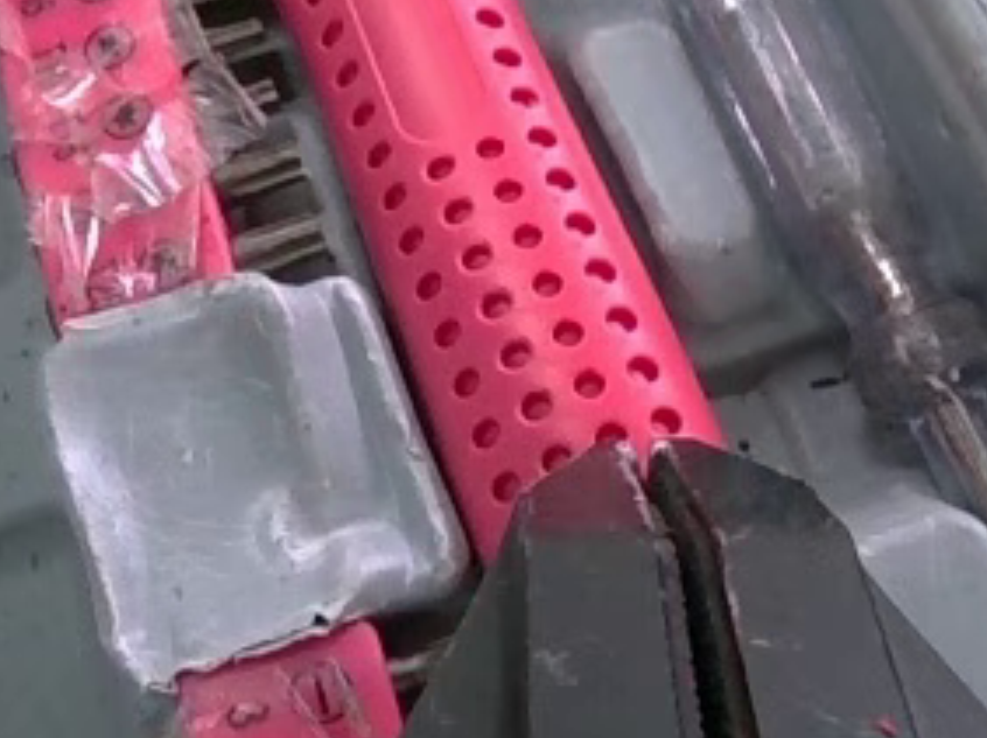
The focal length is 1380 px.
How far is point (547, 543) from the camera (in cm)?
8.1
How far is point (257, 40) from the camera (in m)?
0.127
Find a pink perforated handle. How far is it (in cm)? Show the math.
Location: (453, 134)
Endpoints: (347, 190), (562, 96)
Size in the image = sqrt((562 - 347)**2 + (190 - 96)**2) = 235 px
True size ~ 2.0 cm
Depth = focal length * true size / size in the image = 1380 * 2.0 / 235 = 11.7 cm
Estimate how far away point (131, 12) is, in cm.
12.2
